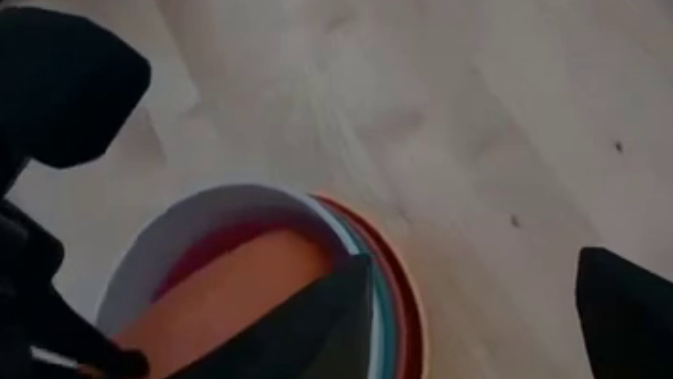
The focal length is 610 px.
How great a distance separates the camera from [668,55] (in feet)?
1.074

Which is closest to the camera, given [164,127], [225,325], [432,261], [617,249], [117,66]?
[117,66]

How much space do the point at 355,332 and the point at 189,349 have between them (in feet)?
0.645

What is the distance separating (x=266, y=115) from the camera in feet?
1.422

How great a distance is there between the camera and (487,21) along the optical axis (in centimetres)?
37.9

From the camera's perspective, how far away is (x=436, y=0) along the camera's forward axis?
0.398 metres

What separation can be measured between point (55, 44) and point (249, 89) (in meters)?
0.262

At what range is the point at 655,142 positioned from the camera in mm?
321

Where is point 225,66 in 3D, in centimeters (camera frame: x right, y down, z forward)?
(-8.0, -9.0, 45.9)

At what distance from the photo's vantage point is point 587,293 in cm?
9.6

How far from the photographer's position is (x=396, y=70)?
1.310 feet

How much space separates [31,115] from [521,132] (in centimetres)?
26.1

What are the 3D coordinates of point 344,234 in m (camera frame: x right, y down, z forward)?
(0.004, 0.020, 0.276)

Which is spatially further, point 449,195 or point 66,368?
point 449,195

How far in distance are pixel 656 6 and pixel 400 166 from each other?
179mm

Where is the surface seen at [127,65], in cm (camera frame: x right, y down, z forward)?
(-5.8, -3.5, 17.9)

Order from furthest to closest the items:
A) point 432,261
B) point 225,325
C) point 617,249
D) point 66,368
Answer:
1. point 432,261
2. point 617,249
3. point 225,325
4. point 66,368

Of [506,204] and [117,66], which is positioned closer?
[117,66]

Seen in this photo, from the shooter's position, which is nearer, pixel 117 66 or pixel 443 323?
pixel 117 66

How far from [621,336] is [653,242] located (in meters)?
0.262

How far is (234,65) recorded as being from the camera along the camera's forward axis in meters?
0.456

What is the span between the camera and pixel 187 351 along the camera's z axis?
267mm

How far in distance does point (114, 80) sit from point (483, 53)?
0.840ft
